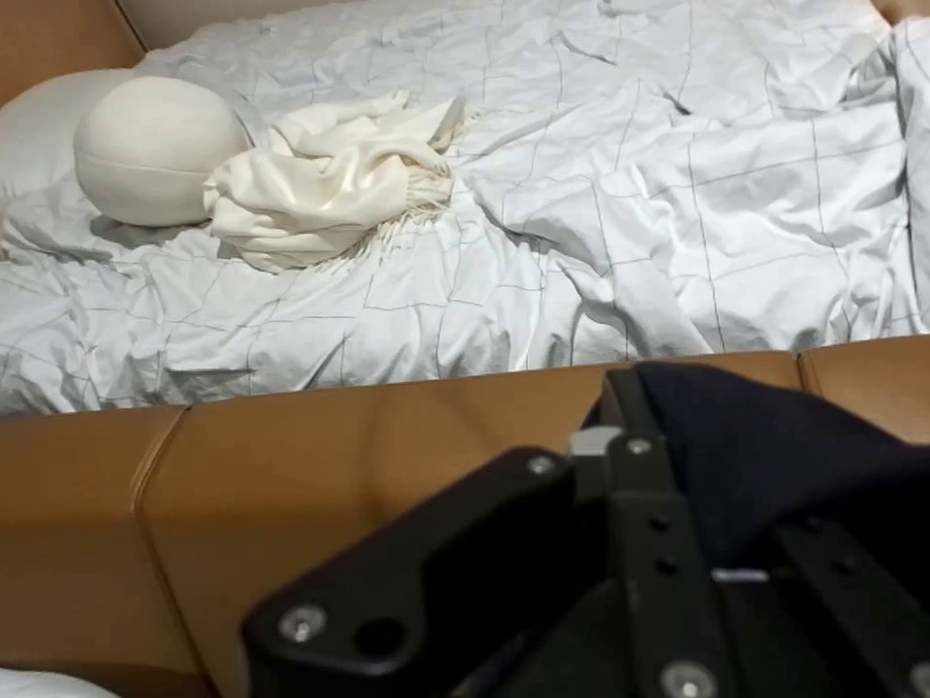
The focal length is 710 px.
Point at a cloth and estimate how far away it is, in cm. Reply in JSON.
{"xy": [352, 173], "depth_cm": 125.2}
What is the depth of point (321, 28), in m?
2.131
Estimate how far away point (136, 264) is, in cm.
137.4
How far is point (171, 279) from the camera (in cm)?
130.9
